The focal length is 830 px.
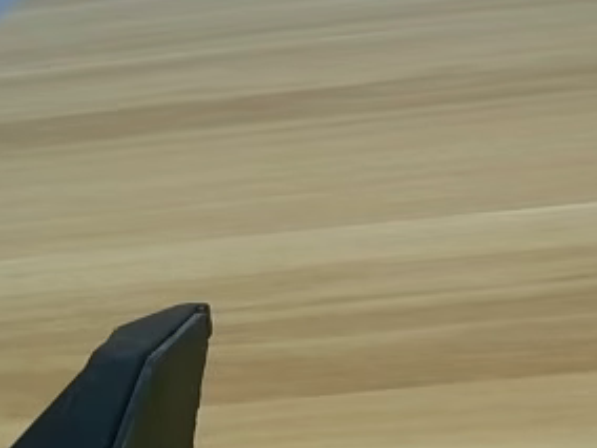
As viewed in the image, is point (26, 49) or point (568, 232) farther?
point (26, 49)

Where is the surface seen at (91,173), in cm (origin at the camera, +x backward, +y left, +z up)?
(-37.7, 8.9, 2.1)

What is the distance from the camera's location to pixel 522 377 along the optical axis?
0.705ft

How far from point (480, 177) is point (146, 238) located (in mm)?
129

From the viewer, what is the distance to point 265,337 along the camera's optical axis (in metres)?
0.251

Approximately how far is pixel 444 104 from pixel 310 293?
0.155 meters

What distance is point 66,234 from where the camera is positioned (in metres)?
0.328

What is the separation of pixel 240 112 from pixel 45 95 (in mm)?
125

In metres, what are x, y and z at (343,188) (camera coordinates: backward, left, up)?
(-0.328, -0.018, 0.014)

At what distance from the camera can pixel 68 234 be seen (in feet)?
1.077

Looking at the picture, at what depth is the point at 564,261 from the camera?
0.261m

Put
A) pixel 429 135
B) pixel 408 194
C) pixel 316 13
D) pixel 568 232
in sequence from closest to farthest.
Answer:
pixel 568 232 < pixel 408 194 < pixel 429 135 < pixel 316 13

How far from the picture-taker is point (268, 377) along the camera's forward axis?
0.233 metres

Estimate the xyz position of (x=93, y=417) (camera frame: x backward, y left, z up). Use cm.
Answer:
(-8.8, 2.1, -2.0)

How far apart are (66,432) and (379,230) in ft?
0.715

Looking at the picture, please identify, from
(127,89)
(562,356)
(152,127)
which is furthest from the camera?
(127,89)

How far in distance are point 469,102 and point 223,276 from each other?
16.1 centimetres

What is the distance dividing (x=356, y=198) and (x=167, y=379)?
22.4 centimetres

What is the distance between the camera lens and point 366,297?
0.855 feet

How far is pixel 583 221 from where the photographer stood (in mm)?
280

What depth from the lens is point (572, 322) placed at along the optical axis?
9.17 inches

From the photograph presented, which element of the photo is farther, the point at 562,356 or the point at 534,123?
the point at 534,123

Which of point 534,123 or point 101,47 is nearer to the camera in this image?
point 534,123
